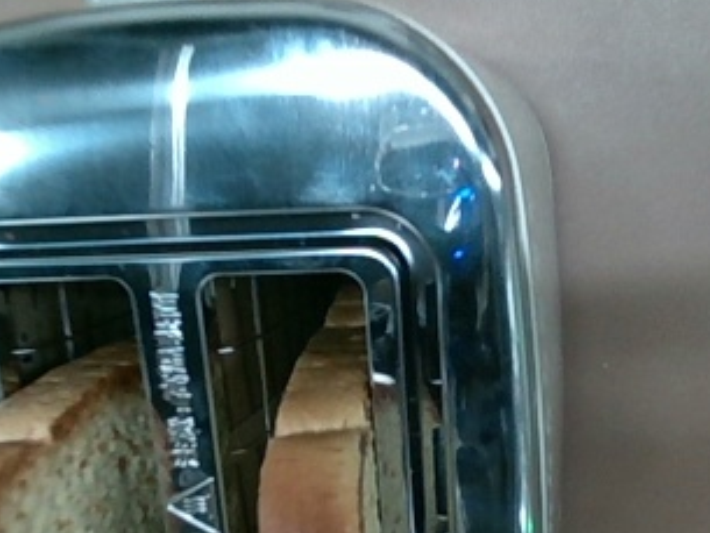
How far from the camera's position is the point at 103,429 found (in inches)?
8.38

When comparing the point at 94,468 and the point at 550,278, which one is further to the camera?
the point at 550,278

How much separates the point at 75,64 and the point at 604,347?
23.7 cm

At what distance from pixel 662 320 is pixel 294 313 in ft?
0.617

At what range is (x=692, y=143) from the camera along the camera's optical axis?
0.338 metres

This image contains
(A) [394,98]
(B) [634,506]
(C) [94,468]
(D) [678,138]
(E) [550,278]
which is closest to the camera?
(A) [394,98]

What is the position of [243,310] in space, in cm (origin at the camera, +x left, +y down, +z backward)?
(2.5, 1.0, -20.5)

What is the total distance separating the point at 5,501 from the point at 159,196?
0.228ft

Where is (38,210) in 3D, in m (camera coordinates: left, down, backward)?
(0.067, -0.011, -0.200)

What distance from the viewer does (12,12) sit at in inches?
15.50

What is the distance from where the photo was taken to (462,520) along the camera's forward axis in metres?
0.191

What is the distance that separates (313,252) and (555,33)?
195mm

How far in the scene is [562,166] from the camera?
351mm

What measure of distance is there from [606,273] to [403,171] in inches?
7.63

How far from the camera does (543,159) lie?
33.0cm

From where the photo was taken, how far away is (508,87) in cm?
34.0

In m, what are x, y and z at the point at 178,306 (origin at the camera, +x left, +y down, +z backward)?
(0.038, 0.009, -0.198)

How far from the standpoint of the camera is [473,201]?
18.1cm

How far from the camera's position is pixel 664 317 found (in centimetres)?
35.0

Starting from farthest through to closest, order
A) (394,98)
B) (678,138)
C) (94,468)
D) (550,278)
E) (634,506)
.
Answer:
(634,506) → (678,138) → (550,278) → (94,468) → (394,98)

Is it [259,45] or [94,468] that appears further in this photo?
[94,468]

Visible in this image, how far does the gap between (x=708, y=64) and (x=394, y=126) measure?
20.0 centimetres

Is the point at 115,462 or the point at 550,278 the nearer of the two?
the point at 115,462
